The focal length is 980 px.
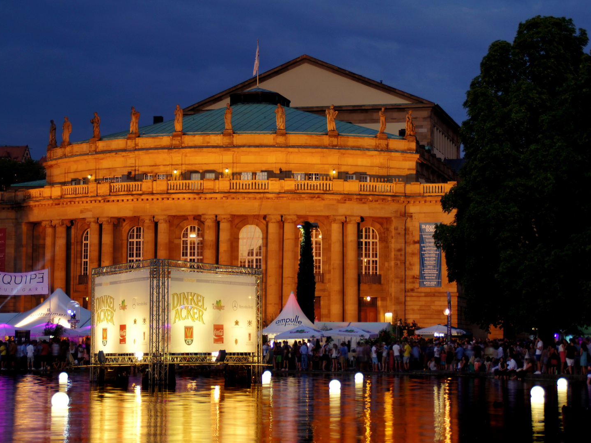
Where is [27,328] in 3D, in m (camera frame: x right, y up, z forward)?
(-14.96, -5.97, 55.37)

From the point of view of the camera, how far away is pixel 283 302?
7168 centimetres

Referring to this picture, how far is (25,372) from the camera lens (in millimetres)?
48129

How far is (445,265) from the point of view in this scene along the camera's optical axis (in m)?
72.3

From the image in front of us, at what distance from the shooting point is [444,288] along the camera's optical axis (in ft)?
237

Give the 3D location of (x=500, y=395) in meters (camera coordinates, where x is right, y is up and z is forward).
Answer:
(5.83, -4.97, 27.93)

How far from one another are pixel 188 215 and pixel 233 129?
29.5 feet

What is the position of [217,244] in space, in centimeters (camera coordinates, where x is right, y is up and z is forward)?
(-588, -174, 7425)

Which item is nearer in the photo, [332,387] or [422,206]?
[332,387]

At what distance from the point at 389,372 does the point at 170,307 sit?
18799 millimetres

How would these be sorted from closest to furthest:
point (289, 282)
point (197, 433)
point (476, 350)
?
1. point (197, 433)
2. point (476, 350)
3. point (289, 282)

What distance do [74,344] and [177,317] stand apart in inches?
840

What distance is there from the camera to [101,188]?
74.9 m

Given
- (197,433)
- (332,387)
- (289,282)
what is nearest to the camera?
(197,433)

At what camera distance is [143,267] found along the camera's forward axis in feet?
107

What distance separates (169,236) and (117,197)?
4963 millimetres

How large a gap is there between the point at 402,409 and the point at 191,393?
329 inches

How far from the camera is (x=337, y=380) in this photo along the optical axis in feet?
99.3

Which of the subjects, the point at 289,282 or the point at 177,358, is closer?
the point at 177,358

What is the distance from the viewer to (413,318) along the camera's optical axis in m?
73.2

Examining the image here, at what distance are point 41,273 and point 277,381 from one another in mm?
26779

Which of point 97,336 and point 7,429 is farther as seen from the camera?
point 97,336

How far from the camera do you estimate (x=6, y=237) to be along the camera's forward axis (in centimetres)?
7992
